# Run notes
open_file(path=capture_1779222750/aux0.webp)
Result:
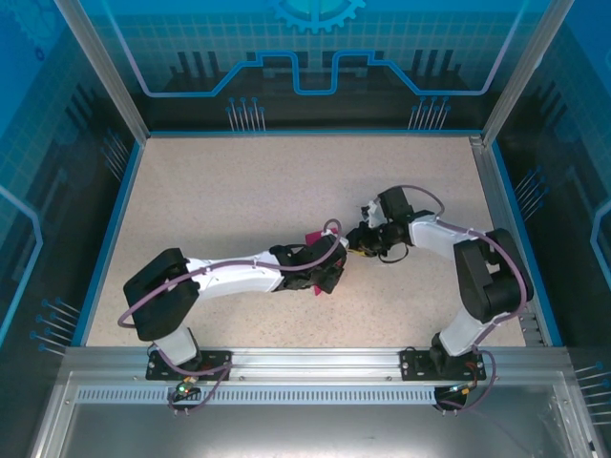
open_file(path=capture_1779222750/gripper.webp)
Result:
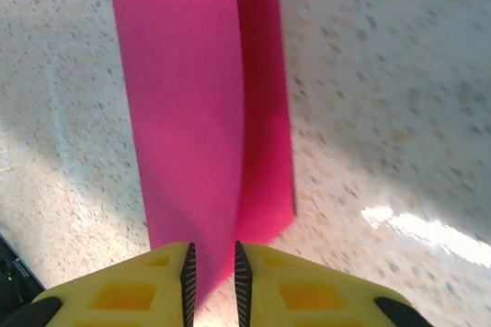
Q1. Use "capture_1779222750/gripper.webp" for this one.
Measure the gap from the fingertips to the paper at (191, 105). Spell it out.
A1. Eight centimetres.

